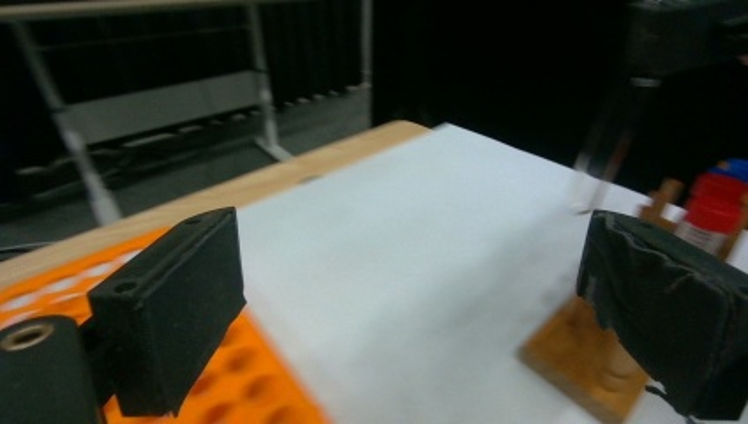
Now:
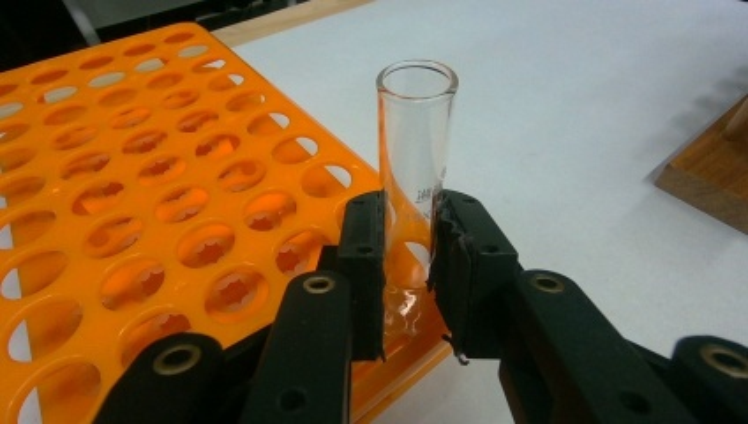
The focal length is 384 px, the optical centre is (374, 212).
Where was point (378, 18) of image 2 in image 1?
[329, 191]
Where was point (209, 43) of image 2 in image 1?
hidden
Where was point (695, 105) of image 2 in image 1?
[559, 281]
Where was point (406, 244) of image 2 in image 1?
out of view
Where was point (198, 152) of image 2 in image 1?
hidden
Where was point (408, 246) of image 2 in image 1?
out of view
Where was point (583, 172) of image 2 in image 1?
[468, 347]
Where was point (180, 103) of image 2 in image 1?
hidden
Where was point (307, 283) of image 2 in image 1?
on the gripper
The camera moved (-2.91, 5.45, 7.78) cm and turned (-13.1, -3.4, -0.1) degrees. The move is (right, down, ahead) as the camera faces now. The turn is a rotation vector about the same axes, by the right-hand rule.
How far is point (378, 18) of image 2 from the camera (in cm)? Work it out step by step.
Match in image 1: (329, 191)
Lens distortion: small
Without the rotation = (329, 191) rotated by (13.1, 3.4, 0.1) degrees = (351, 100)
Parallax in y = 100 - 18 = 82 px
Pixels from centre = 100 - 212 = -112 px
Depth = (focal length * move down - pixels from centre * move ahead) / parallax = (384 * 5.45 - (-112) * 7.78) / 82 = (2092.8 - (-871.36)) / 82 = 2964.16 / 82 = 36.1 cm
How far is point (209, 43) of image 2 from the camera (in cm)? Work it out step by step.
Match in image 1: hidden, so can't triangulate
Depth by eye ≈ 21.8 cm
